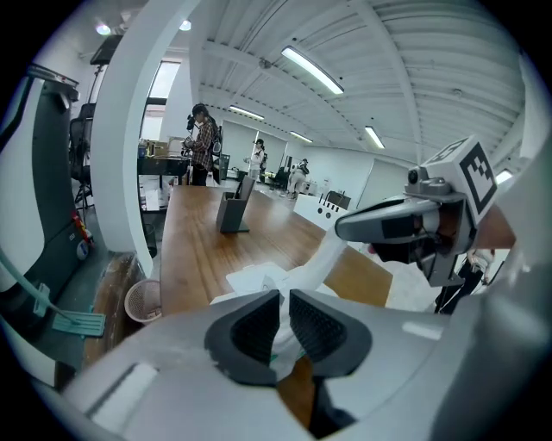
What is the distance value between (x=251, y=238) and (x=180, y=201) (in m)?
0.355

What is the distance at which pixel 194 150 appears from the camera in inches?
55.82

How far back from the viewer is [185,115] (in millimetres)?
3458

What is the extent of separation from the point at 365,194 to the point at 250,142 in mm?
4925

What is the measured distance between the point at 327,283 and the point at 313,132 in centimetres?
544.8

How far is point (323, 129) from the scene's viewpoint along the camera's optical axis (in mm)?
3804

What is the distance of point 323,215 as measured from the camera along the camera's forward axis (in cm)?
225.0

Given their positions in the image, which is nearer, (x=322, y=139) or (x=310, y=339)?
(x=310, y=339)

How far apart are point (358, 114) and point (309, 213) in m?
2.701

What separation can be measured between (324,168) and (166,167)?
5.343 meters

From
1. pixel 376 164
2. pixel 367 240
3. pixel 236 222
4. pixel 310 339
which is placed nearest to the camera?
pixel 310 339

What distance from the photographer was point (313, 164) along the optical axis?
5.342 meters

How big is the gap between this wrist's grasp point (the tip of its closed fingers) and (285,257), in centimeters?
22.1

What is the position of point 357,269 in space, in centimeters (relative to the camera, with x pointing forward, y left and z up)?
(36.0, -24.6, -14.5)

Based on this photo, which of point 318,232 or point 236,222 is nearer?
point 236,222

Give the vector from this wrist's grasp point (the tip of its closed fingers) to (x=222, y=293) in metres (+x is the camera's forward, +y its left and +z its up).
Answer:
(0.079, 0.101, -0.062)

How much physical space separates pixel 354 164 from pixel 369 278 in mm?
5150

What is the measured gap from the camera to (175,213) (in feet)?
1.208

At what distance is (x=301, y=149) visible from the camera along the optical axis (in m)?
5.247

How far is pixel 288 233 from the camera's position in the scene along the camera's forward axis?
0.462 meters

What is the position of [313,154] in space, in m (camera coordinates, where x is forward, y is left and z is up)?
(5.286, -1.538, 3.046)

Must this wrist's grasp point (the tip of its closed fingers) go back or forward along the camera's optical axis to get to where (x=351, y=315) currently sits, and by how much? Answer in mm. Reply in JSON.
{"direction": "back", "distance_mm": 51}

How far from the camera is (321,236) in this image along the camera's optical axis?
0.520 m

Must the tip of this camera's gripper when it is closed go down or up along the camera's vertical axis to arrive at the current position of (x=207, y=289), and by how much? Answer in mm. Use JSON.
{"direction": "down", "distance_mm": 57}

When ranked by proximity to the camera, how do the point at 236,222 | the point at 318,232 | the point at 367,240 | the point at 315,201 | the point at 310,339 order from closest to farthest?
the point at 310,339 → the point at 367,240 → the point at 236,222 → the point at 318,232 → the point at 315,201

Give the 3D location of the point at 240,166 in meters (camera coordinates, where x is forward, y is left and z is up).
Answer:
(5.279, 1.675, 2.461)

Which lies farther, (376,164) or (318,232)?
(376,164)
